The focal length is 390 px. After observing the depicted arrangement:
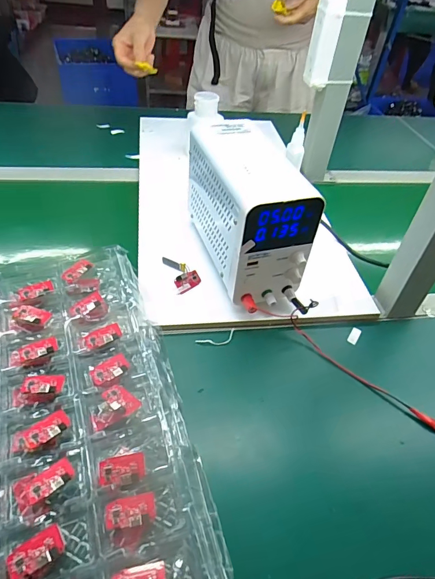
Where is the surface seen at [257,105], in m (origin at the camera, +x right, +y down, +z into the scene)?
(0.118, -0.547, 1.150)

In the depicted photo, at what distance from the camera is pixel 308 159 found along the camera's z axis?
0.714 m

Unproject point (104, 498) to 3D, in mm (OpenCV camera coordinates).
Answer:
(-88, 164, 302)

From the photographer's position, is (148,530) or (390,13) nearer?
(148,530)

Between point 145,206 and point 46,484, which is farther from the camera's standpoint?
point 145,206

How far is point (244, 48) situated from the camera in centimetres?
99.1

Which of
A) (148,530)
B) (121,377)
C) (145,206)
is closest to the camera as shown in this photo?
(148,530)

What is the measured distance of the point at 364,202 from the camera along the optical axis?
0.737 m

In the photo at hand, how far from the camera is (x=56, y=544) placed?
0.910 ft

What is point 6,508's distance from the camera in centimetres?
29.8

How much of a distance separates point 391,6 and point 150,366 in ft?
8.909

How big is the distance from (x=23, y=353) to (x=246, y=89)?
97.0cm

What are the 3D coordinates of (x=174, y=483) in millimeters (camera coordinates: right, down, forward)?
(-35, 159, 316)

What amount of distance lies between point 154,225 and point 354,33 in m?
0.422

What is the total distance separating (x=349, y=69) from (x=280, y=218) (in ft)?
1.287

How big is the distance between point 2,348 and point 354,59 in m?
0.638

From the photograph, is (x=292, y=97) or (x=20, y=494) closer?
(x=20, y=494)

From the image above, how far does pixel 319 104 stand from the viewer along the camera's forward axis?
2.152ft

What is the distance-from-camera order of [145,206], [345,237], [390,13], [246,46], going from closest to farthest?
[145,206], [345,237], [246,46], [390,13]

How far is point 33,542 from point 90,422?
0.308 feet

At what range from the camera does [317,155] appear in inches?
27.77

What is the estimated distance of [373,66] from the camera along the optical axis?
238.5cm

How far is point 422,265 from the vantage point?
17.30 inches
